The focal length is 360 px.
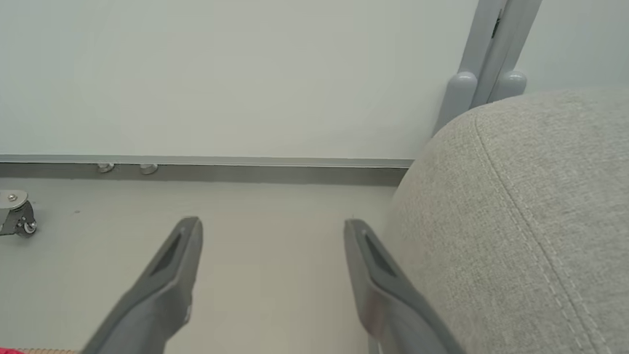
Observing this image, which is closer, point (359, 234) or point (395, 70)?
point (359, 234)

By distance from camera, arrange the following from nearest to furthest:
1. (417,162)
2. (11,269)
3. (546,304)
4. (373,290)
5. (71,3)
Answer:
(373,290), (546,304), (417,162), (71,3), (11,269)

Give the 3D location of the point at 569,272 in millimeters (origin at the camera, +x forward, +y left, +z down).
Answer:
(181, -119, 45)

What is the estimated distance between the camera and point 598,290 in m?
0.17

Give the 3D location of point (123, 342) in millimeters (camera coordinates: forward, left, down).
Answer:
(63, 37, 32)

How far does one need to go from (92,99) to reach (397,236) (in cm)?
53.8

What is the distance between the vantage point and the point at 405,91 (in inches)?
22.37

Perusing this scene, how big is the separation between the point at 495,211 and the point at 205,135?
1.626ft

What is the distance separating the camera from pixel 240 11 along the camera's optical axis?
486mm

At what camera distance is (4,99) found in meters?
0.56

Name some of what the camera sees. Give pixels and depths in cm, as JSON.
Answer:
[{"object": "pale wall panel", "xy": [230, 48], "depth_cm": 51.8}, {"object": "seat", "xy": [581, 229], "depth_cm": 19.3}]

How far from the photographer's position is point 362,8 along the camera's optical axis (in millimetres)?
492

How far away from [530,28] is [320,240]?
412mm

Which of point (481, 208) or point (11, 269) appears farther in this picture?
point (11, 269)

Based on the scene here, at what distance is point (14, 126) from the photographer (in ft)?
1.94

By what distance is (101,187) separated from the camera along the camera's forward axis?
68.3 cm

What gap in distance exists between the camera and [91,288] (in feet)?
1.67

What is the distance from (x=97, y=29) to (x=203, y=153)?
25.4 cm
